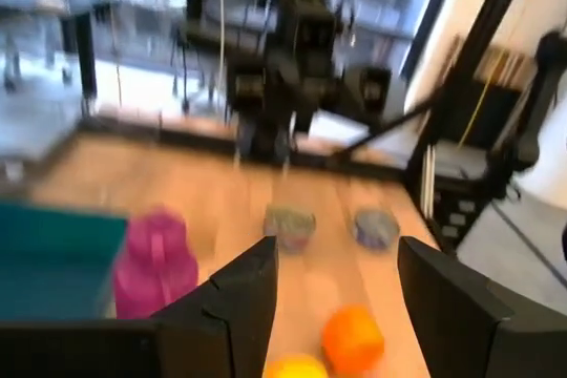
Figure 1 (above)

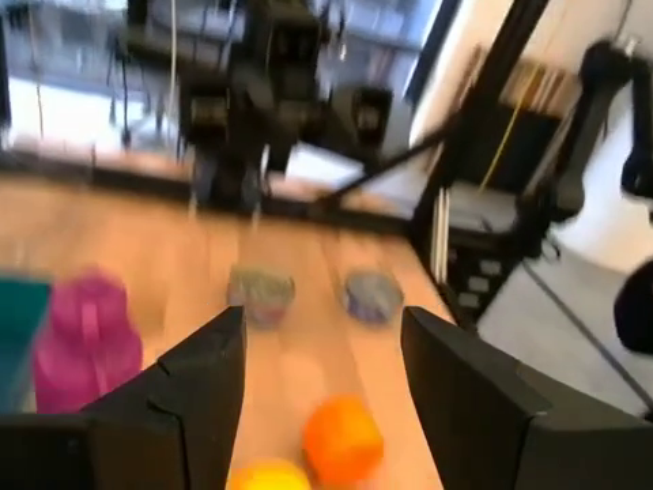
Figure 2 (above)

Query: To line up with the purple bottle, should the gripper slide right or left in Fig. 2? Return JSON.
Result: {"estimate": "left"}
